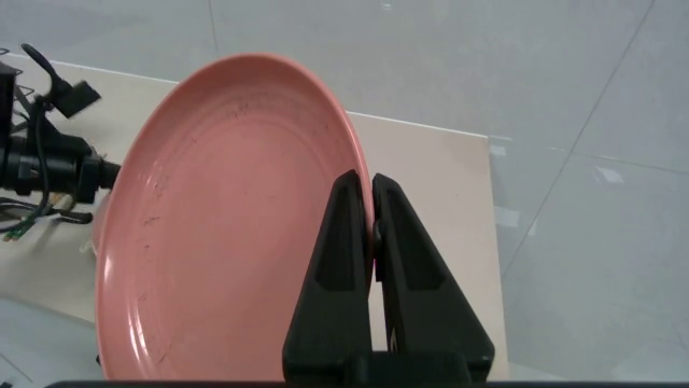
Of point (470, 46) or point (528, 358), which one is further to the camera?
point (528, 358)

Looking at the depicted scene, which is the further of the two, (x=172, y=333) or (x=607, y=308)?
(x=607, y=308)

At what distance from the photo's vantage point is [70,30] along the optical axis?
911 mm

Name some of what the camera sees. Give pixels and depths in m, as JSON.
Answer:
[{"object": "pink plate", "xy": [226, 216], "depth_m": 0.162}]

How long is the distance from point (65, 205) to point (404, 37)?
0.605 metres

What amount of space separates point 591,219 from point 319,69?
0.663 m

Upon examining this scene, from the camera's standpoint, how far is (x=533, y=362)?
3.708 ft

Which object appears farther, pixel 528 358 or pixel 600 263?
pixel 528 358

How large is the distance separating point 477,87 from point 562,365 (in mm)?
966

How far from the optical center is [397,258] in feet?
0.280

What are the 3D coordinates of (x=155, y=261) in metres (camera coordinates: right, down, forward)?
(-0.092, 0.032, 0.174)

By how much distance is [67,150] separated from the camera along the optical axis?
0.366 m

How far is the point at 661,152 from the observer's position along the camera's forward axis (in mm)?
626

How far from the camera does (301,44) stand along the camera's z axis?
0.723 meters

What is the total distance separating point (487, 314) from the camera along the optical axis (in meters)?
0.387

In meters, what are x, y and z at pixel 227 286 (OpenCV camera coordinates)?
(-0.050, 0.040, 0.156)

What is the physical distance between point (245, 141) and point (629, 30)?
2.099ft

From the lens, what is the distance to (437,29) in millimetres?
612
